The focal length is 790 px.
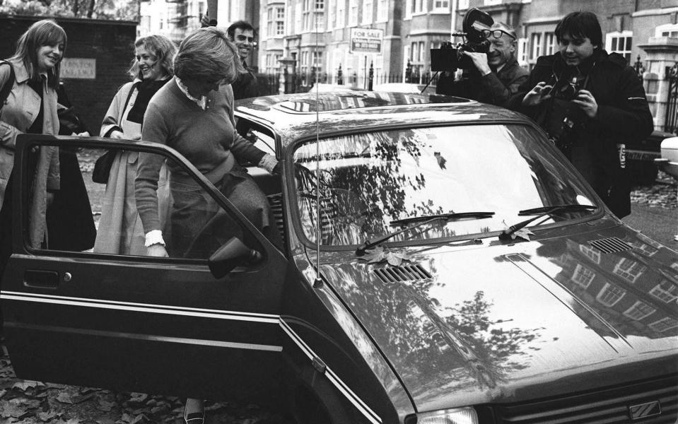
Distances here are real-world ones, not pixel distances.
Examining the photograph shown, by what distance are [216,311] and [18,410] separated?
1.90m

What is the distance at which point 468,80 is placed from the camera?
6.64m

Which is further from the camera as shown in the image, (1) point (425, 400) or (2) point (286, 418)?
(2) point (286, 418)

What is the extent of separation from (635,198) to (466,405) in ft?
38.5

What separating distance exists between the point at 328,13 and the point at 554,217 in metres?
51.6

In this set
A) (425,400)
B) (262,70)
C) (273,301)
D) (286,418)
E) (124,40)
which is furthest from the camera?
(262,70)

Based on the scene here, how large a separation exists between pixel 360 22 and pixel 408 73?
14.8 metres

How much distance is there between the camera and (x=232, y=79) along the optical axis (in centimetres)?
428

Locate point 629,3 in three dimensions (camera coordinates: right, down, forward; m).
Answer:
(9.86, -7.09, 26.67)

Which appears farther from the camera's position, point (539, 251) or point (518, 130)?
point (518, 130)

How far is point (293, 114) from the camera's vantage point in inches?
176

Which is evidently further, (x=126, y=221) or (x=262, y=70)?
(x=262, y=70)

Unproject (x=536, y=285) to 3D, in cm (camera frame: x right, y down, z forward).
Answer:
(82, 31, 327)

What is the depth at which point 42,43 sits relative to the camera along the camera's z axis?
5.58 m

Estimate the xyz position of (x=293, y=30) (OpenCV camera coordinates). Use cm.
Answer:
(-375, -1481, 6419)

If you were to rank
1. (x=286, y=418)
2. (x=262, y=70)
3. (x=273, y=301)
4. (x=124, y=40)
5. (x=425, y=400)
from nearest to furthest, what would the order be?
(x=425, y=400) < (x=273, y=301) < (x=286, y=418) < (x=124, y=40) < (x=262, y=70)

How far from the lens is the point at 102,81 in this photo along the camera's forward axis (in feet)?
59.3

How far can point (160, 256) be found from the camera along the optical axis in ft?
12.5

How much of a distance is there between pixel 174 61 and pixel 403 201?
1.48 metres

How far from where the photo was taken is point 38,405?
4.86 metres

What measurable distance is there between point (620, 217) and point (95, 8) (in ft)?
77.6

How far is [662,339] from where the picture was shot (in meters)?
2.98

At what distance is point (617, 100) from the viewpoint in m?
5.29
